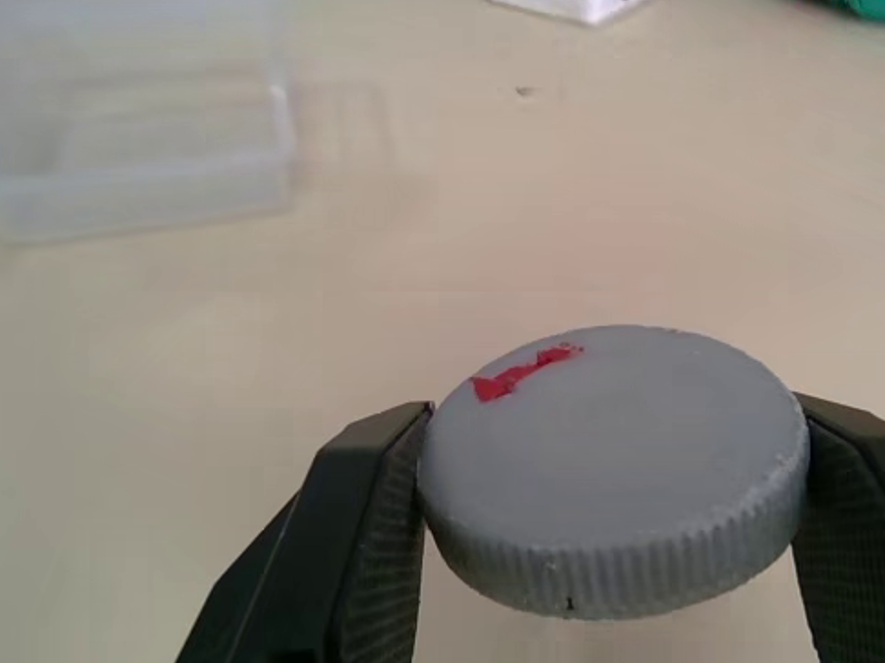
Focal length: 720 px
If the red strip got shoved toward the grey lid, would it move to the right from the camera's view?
Yes.
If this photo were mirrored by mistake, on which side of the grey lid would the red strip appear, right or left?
Right.
